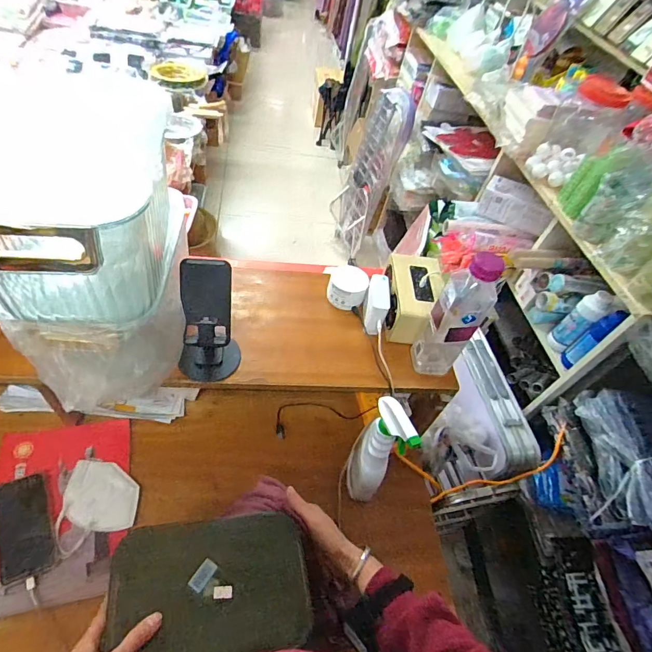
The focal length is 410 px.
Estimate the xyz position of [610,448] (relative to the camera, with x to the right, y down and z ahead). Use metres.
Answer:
(0.642, 0.282, 0.959)

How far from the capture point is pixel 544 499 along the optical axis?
3.905 ft

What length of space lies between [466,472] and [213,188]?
2368 mm

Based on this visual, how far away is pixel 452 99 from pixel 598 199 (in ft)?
4.009

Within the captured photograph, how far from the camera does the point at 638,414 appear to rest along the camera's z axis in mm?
932

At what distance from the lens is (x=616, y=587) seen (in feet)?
2.704

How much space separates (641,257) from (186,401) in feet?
3.465

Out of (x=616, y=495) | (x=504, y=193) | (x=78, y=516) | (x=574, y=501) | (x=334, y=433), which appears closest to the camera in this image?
(x=78, y=516)

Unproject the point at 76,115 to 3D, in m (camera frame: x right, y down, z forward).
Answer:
(-1.016, -0.845, 1.695)

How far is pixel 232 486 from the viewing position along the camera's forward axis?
0.708 meters

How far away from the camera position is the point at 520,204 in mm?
1440

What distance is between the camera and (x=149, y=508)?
644 mm

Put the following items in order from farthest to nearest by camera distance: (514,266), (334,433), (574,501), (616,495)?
1. (514,266)
2. (574,501)
3. (616,495)
4. (334,433)

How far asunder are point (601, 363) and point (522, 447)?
27.8cm

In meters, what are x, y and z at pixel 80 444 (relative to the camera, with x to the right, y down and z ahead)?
(-0.434, 0.211, 0.692)

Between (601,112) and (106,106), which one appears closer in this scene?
(601,112)

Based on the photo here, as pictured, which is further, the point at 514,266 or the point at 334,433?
the point at 514,266

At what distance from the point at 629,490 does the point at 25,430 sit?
3.986 ft

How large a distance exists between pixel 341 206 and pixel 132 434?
2.033m

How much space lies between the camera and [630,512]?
0.882 metres

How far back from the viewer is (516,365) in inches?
57.04

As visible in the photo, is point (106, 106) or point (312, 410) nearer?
point (312, 410)

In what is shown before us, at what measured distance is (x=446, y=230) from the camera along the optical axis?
4.823 feet
